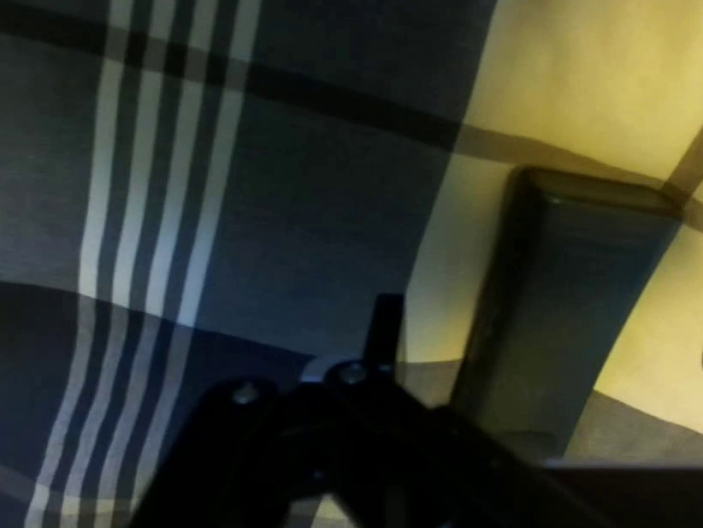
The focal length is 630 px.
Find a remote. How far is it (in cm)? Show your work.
Pixel: (555, 314)
Edge pixels: (480, 292), (620, 330)
Size in the image = sqrt((620 - 480)^2 + (330 - 292)^2) = 145 px
Actual size ≈ 4.8 cm
Distance = focal length * actual size / size in the image = 630 * 4.8 / 145 = 20.9 cm
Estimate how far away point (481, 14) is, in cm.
16.7
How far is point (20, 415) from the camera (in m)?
0.214
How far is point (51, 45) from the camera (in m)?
0.166
